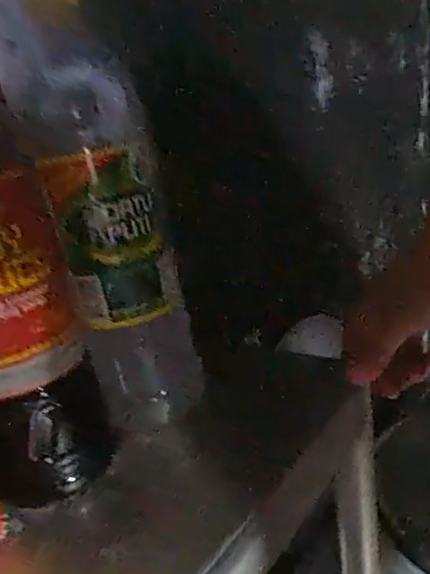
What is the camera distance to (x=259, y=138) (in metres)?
0.397

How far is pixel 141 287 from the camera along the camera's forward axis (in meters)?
0.343

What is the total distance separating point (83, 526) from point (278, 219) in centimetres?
24.8

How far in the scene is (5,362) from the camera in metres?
0.279

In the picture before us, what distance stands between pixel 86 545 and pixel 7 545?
2.06 inches

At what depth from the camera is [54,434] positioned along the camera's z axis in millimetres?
301

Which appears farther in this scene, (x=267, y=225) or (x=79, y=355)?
(x=267, y=225)

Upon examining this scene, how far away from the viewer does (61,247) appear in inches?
11.98

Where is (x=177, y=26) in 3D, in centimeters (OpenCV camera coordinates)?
(-2.3, -16.2, 35.3)

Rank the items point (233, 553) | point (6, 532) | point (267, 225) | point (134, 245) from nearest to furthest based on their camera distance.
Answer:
point (233, 553), point (6, 532), point (134, 245), point (267, 225)

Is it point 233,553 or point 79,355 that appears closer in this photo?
point 233,553

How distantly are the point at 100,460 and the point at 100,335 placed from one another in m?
0.076

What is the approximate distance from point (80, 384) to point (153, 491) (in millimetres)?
101

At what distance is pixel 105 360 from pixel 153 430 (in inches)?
2.60

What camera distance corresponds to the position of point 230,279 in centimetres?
40.2

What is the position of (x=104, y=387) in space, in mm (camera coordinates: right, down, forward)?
(-67, 61, 333)

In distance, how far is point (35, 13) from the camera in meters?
0.310

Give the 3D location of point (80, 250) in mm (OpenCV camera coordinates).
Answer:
(-77, -20, 318)

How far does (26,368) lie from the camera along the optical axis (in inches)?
11.24

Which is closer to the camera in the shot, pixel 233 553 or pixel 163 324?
pixel 233 553

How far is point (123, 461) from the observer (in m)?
0.345

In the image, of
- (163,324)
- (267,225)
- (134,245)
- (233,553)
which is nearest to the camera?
(233,553)

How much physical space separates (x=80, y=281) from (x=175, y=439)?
13.4 cm
